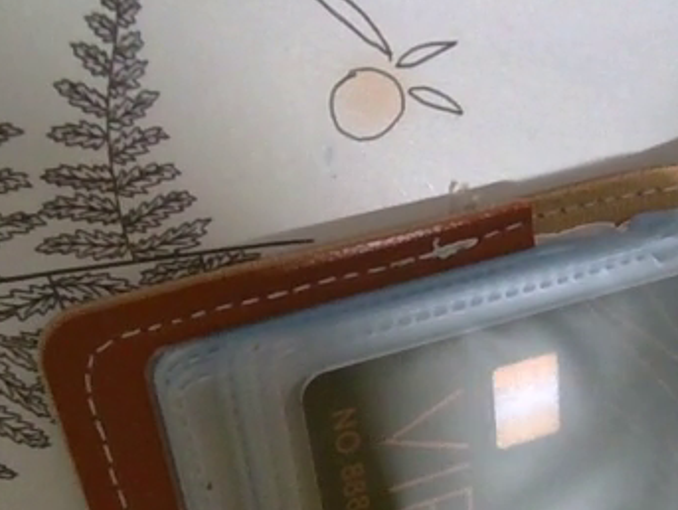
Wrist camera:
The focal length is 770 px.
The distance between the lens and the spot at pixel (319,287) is 0.084m.
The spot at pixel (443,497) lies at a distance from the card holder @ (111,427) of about 0.039m.
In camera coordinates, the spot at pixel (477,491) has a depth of 0.091m.
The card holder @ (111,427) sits 0.081m from the camera.
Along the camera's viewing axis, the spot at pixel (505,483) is 0.092m out.
